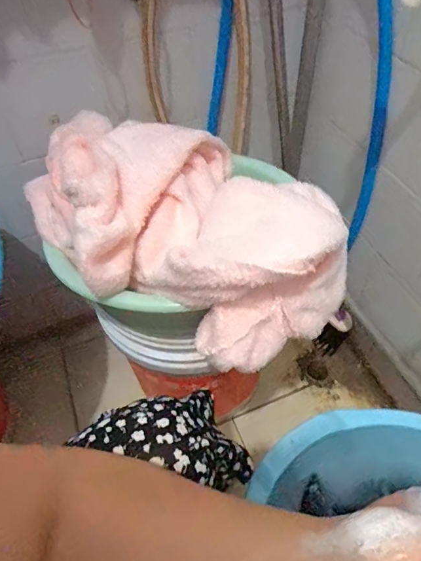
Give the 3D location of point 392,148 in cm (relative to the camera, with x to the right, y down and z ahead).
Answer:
(26.4, -19.2, 61.1)

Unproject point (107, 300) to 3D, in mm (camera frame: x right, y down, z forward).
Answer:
(-112, 21, 464)

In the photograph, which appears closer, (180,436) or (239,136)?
(180,436)

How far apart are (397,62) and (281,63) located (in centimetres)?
21.9

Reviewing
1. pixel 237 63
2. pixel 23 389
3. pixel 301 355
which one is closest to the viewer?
pixel 237 63

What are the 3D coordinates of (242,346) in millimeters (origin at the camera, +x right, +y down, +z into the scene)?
(32, 66, 428)

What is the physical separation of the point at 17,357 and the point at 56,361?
0.07 m

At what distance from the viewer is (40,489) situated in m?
0.27

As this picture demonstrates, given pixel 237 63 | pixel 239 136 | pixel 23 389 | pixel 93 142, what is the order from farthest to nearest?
pixel 23 389 > pixel 239 136 > pixel 237 63 > pixel 93 142

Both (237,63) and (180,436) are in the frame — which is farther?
(237,63)

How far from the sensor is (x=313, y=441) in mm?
474

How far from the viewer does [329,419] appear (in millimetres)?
483

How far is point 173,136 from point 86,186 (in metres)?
0.13

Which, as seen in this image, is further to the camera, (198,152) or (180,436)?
(198,152)

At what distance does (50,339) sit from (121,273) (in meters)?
0.47

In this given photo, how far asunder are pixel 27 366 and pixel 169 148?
0.58 meters

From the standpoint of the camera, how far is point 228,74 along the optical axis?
70.5cm

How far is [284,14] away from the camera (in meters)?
0.63

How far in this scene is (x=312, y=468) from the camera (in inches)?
20.27

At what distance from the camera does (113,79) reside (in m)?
0.74

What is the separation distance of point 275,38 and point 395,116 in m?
0.23

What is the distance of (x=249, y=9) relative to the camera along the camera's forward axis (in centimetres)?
62.3

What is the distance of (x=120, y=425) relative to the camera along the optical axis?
37.9 cm
